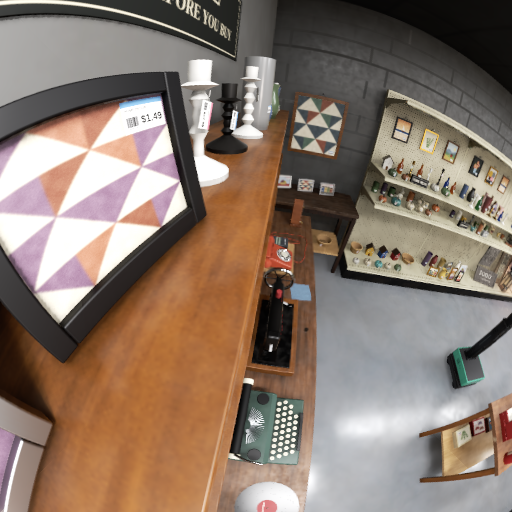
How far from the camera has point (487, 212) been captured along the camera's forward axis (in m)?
1.776

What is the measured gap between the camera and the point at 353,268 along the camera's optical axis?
2.449 m

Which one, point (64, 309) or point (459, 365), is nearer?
point (64, 309)

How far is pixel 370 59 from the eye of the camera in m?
1.391

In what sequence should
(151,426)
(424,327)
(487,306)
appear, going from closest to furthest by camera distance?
(151,426), (424,327), (487,306)

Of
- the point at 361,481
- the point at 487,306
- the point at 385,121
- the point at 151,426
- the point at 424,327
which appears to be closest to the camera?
the point at 151,426

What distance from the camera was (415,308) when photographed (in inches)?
90.90

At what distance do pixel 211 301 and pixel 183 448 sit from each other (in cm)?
9.4

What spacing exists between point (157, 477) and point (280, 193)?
2336 mm

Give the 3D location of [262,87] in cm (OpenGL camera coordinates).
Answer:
(1.8, 46.6, -50.0)

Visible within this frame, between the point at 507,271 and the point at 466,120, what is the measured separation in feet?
9.569

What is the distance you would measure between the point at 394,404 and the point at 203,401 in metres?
2.273

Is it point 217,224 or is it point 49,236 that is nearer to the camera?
point 49,236

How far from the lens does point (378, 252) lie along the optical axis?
265.0 cm

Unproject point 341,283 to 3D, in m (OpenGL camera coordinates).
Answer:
(1.029, -0.331, -2.557)

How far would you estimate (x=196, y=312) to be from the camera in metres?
0.138

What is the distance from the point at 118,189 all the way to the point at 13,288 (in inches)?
3.59

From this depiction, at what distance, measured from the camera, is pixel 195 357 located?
0.378ft

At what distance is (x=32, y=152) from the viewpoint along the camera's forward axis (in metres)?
0.065

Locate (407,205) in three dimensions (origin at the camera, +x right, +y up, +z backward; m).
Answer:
(1.562, 0.521, -1.910)

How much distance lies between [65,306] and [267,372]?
0.959 meters

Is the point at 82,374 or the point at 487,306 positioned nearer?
the point at 82,374

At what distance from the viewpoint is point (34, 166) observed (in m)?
0.068
